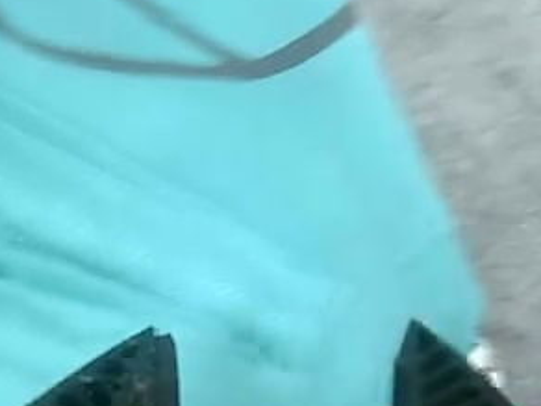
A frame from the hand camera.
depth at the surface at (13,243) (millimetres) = 159
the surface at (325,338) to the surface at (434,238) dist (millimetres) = 35
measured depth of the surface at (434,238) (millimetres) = 194
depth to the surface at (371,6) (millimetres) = 182
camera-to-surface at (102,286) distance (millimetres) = 166
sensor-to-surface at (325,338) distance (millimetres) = 183
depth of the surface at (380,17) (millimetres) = 183
